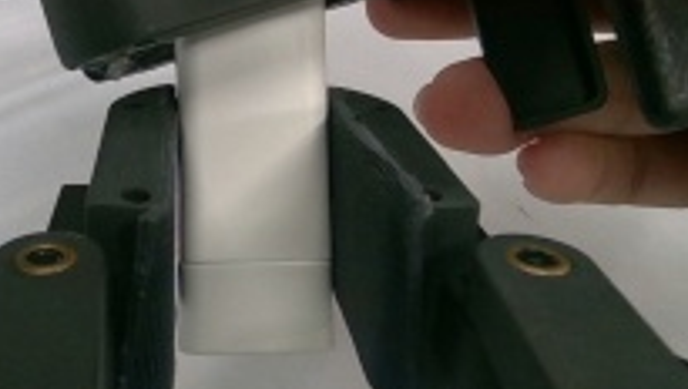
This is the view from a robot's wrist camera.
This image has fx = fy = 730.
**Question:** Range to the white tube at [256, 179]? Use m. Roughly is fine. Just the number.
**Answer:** 0.09

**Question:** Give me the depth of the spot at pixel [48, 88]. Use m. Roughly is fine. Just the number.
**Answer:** 0.20

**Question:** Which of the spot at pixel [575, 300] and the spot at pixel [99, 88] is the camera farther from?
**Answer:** spot at pixel [99, 88]

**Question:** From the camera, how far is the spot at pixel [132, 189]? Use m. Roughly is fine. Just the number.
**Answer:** 0.07

